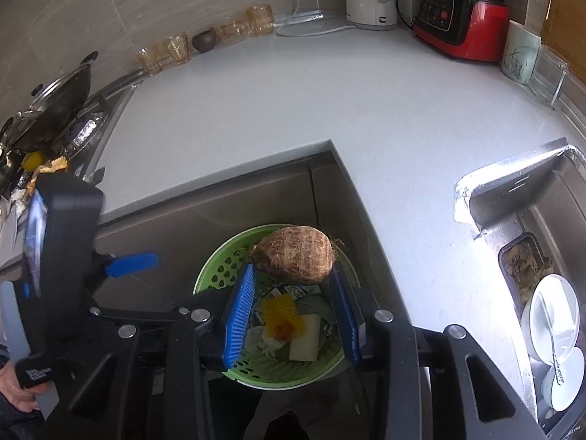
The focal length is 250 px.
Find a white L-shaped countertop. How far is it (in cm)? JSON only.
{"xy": [292, 102], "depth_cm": 35.3}
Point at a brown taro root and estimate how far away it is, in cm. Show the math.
Position in the image: (296, 254)
Endpoints: (290, 283), (294, 225)
Size in the image = sqrt((294 - 290)^2 + (283 - 225)^2) = 58 px
Real size ≈ 2.7 cm
Distance = focal length * real size / size in the image = 250 * 2.7 / 58 = 11.6 cm
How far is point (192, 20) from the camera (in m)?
0.549
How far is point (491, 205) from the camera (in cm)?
20.6
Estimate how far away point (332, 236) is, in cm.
48.2
